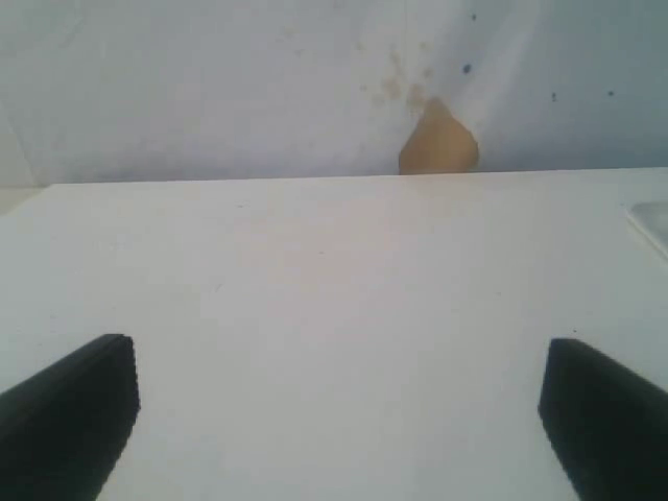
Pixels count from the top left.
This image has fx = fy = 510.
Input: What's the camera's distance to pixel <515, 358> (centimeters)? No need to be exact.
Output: 36 cm
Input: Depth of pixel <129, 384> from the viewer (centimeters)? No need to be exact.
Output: 11 cm
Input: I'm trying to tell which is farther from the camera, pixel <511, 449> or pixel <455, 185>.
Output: pixel <455, 185>
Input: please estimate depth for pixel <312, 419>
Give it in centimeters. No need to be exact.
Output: 33 cm
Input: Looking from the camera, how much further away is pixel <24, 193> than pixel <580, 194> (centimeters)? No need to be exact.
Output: 16 cm
